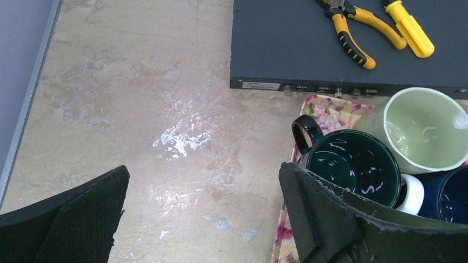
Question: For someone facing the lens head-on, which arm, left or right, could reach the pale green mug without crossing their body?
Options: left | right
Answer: left

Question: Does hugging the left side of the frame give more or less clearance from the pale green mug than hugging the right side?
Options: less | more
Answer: more

